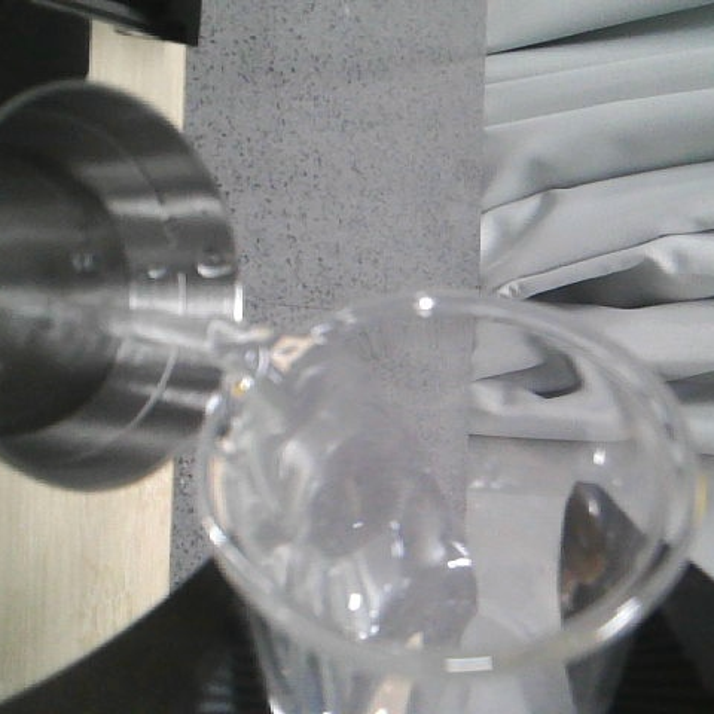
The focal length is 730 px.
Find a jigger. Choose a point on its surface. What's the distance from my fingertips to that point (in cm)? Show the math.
Where the fingertips would meet: at (450, 538), depth ≈ 11.7 cm
Jigger: at (94, 208), depth ≈ 9.8 cm
Forward = object depth - fingertip depth = 9.8 - 11.7 = -1.9 cm
Right of the fingertips ≈ -4.8 cm
Down from the fingertips ≈ -4.9 cm
Straight-line distance = sqrt(forward^2 + right^2 + down^2) = sqrt((-1.9)^2 + (-4.8)^2 + (-4.9)^2) = 7.1 cm
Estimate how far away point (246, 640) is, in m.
0.073
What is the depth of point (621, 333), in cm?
49.5
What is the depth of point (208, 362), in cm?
10.6
